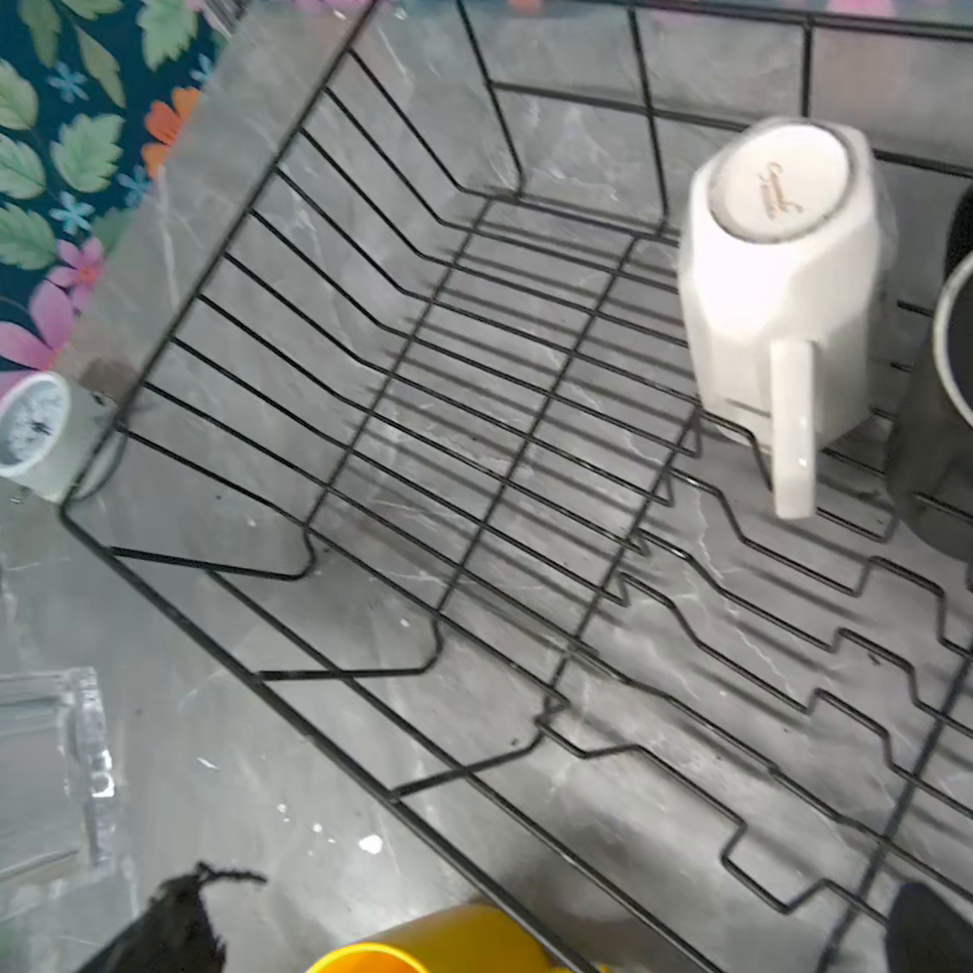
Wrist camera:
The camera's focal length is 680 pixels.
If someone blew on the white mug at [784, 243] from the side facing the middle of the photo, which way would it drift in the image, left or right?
Right.
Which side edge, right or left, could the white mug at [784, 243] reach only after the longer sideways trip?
Left.
